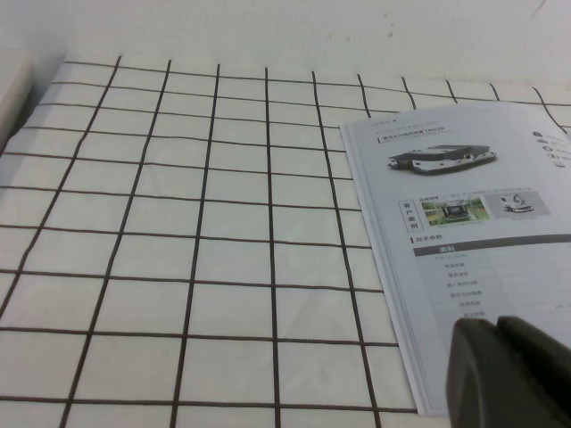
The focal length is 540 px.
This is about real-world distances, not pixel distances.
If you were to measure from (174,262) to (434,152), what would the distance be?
24.9 centimetres

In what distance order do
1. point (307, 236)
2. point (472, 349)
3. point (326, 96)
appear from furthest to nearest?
1. point (326, 96)
2. point (307, 236)
3. point (472, 349)

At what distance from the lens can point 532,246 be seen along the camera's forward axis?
37.3 cm

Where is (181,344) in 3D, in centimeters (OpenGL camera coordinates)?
(-5.6, -6.8, -29.8)

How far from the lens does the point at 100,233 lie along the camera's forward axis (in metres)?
0.360

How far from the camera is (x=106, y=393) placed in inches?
10.68

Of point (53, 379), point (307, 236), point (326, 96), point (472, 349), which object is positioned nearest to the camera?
point (472, 349)

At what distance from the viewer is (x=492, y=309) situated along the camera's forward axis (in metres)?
0.335

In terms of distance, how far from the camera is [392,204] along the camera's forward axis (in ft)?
1.353

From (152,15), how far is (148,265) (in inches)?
12.01

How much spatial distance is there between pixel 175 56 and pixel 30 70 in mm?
144

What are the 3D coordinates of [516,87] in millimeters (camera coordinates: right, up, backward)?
(261, 149, -607)

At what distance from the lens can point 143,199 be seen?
392 millimetres

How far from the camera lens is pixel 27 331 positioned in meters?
0.295

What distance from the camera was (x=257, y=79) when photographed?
1.834 ft

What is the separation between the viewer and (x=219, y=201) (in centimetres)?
40.0

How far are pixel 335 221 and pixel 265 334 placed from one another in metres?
0.118

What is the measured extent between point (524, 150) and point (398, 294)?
0.211 meters

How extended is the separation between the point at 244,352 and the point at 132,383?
61 millimetres

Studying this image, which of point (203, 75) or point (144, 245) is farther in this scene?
point (203, 75)

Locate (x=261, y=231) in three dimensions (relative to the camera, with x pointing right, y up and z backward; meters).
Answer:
(-0.015, -0.007, -0.379)

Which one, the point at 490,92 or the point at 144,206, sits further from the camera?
the point at 490,92

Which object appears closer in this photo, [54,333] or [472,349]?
[472,349]
